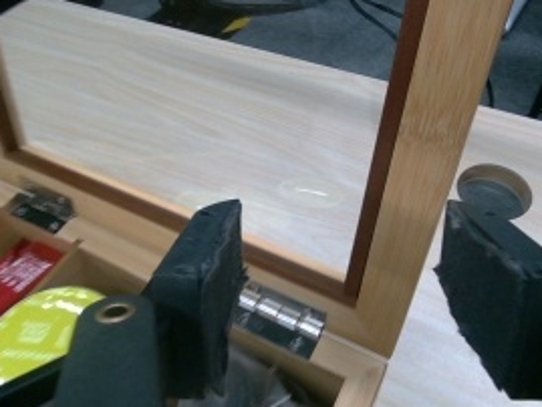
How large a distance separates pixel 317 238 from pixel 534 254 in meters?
0.216

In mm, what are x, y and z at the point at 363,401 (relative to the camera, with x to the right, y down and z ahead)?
(33, 71, 153)

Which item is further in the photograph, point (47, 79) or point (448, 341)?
point (47, 79)

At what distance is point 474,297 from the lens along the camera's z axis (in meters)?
0.079

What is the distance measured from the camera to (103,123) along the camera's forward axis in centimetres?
37.9

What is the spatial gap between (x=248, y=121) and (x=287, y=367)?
0.228 meters

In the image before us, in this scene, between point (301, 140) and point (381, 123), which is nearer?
point (381, 123)

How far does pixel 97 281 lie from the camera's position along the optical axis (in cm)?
22.1

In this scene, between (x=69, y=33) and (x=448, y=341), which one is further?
(x=69, y=33)

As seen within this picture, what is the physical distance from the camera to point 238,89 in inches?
15.25

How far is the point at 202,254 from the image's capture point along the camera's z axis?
78 mm

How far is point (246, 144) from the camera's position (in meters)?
0.346

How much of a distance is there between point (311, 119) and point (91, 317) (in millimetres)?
307

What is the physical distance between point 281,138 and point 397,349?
7.18 inches

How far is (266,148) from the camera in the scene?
13.39 inches

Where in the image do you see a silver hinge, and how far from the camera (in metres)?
(283, 315), 0.177 metres

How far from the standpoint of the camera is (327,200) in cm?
30.3

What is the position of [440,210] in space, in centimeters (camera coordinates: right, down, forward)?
(5.0, 0.2, 12.5)
